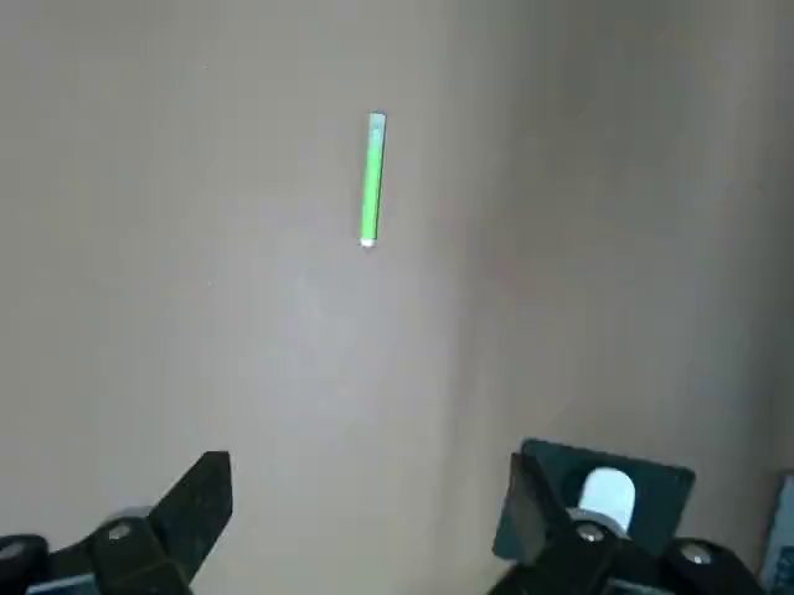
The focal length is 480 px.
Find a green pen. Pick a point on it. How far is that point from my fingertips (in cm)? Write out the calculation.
Where the fingertips would meet: pixel (373, 460), depth ≈ 15.6 cm
Green pen: pixel (370, 201), depth ≈ 50.4 cm
Ahead = object depth - fingertip depth = 50.4 - 15.6 = 34.8 cm
Right of the fingertips ≈ -2.2 cm
Down from the fingertips ≈ -15.8 cm
Straight-line distance = √(ahead² + right² + down²) = √(34.8² + (-2.2)² + (-15.8)²) = 38.3 cm
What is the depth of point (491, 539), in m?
0.582
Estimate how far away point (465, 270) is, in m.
0.518
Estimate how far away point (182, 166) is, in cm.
50.6
